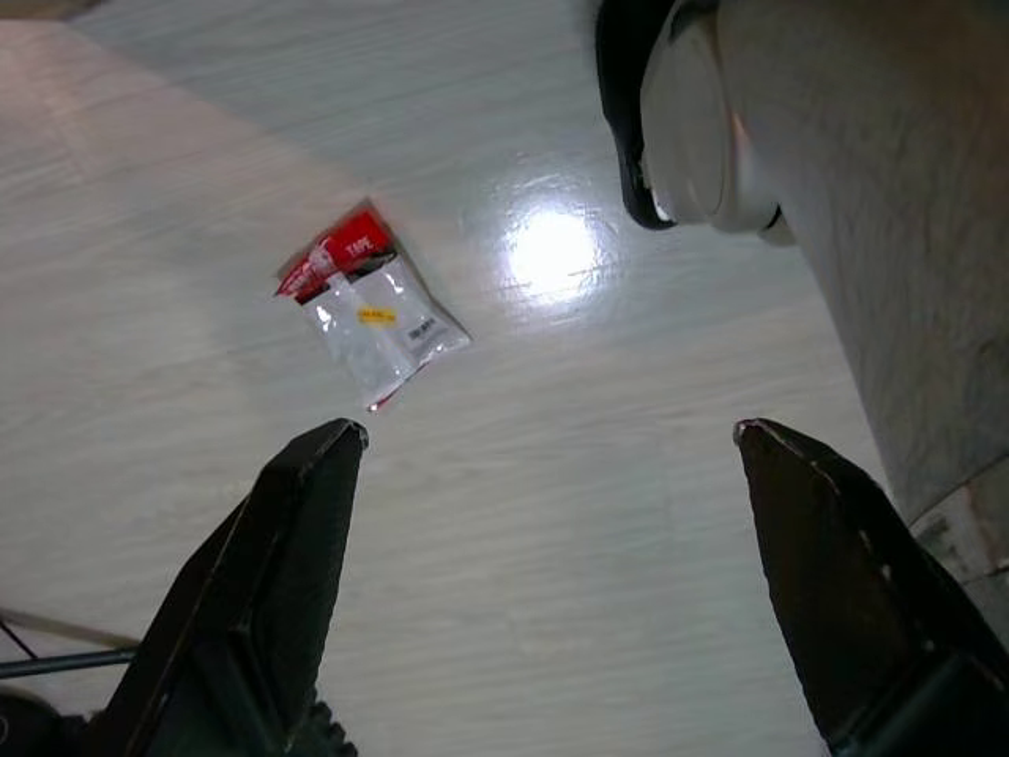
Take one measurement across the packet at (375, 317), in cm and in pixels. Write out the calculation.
True size ≈ 15.9 cm
Opposite edges: (315, 237), (417, 372)
Apparent size = √((417 - 315)² + (372 - 237)²) = 169 px
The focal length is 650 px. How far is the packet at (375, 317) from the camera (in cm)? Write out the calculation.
Depth = focal length × true size / apparent size = 650 × 15.9 / 169 = 61.2 cm
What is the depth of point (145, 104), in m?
0.51
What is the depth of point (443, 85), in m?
0.51
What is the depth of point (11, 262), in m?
0.57
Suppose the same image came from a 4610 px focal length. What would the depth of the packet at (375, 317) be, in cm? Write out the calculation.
Depth = focal length × true size / apparent size = 4610 × 15.9 / 169 = 433.7 cm
